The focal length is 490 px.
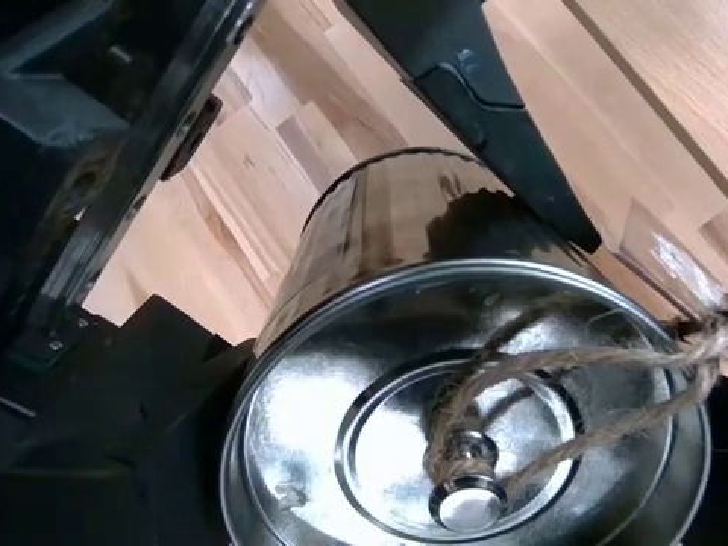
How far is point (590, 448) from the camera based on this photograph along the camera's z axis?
75mm

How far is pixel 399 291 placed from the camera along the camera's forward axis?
71 millimetres

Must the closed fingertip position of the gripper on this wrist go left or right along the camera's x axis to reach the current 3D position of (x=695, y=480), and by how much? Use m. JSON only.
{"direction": "right", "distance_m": 0.034}

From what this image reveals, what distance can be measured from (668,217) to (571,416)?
363 mm

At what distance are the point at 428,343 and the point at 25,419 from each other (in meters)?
0.096

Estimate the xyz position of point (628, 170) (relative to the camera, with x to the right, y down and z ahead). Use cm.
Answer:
(21.5, -8.3, 38.2)

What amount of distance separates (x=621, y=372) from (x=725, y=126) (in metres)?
0.232

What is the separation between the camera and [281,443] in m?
0.080

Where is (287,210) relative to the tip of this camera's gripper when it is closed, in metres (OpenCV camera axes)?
(-0.089, -0.077, 0.356)

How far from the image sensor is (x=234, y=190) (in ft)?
1.583

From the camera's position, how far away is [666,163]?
374 mm

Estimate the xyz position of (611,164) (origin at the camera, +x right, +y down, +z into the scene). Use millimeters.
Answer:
(203, -89, 386)

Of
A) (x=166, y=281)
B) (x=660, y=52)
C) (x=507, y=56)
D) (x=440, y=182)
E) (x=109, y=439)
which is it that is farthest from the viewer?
(x=166, y=281)

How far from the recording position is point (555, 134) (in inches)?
15.86

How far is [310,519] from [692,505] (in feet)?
0.210

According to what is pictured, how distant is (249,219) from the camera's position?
18.62 inches

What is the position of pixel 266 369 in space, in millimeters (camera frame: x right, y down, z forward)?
(-14, 14, 71)

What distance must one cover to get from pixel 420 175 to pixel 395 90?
371 mm

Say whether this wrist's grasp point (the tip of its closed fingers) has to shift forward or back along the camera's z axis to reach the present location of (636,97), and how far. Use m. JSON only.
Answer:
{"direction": "forward", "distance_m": 0.281}

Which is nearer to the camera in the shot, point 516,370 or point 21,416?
point 516,370

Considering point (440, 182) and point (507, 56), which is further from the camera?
point (507, 56)

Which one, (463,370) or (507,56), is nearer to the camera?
(463,370)

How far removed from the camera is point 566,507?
8.3cm

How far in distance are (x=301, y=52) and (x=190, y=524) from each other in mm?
485

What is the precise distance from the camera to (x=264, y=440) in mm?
80

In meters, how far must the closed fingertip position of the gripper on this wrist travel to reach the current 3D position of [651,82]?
0.225

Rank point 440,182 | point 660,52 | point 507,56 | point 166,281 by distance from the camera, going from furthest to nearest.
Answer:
point 166,281 → point 507,56 → point 660,52 → point 440,182
